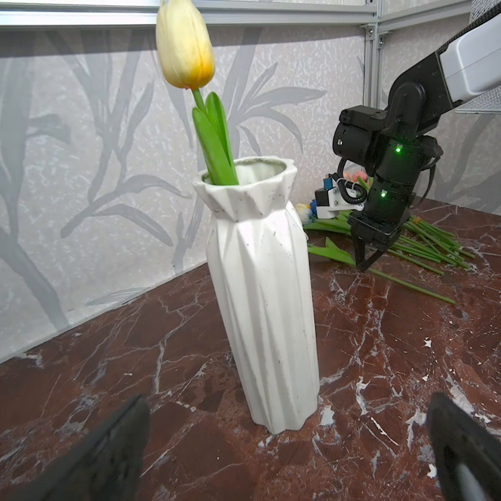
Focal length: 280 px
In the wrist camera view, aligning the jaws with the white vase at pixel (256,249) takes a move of 1.8 centimetres to the left and 0.4 centimetres up.
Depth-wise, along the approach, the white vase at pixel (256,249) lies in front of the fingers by 10.7 centimetres.
